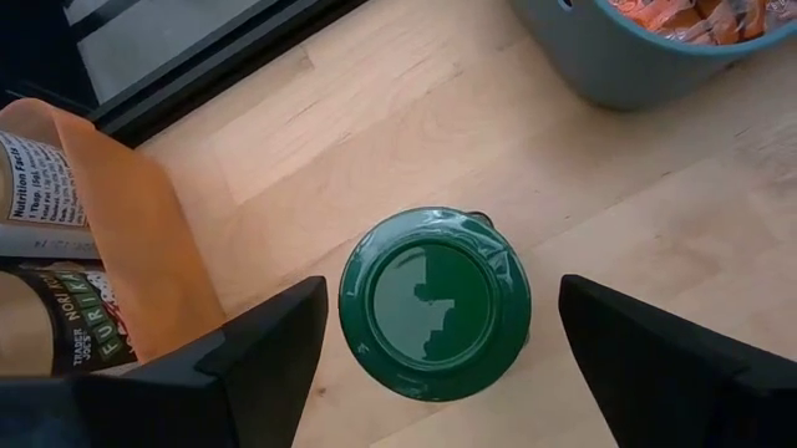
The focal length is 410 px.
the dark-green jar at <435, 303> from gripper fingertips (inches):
0.7
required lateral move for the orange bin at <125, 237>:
left
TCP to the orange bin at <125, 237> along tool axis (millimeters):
64
